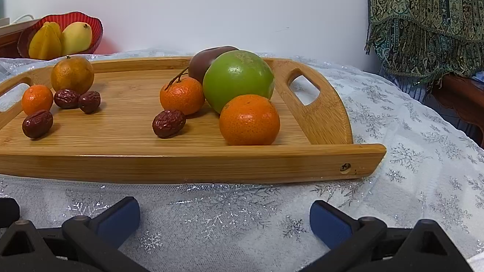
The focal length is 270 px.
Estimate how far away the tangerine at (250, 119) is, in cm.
18.9
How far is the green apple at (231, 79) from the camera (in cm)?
22.0
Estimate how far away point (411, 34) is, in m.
0.512
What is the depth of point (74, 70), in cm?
25.8
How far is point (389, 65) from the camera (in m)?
0.529
